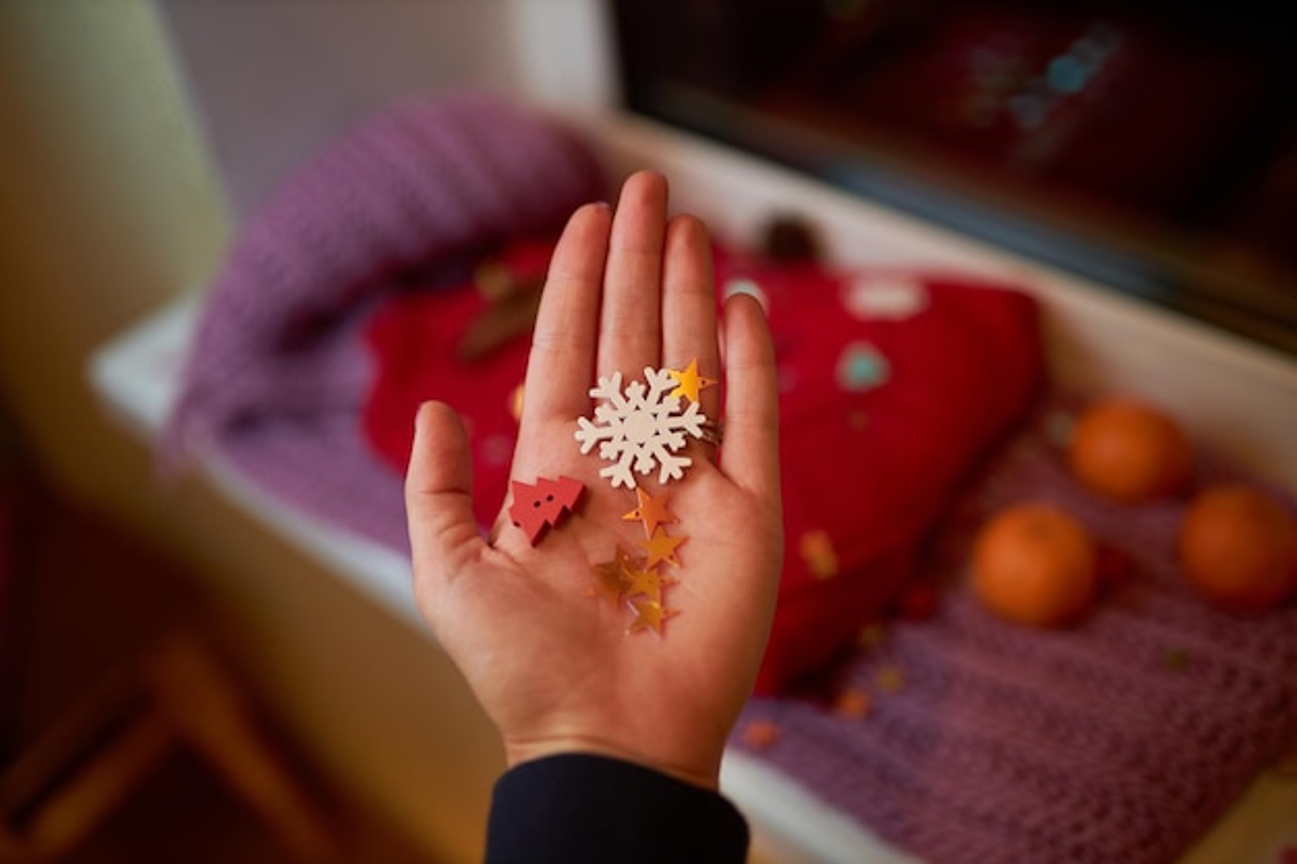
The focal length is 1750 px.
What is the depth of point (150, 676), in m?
1.034
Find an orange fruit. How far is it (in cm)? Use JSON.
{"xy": [1034, 564], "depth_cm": 74.7}
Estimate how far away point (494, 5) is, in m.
1.015
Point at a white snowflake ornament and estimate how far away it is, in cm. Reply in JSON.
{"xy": [641, 427], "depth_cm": 64.1}
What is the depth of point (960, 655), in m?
0.754
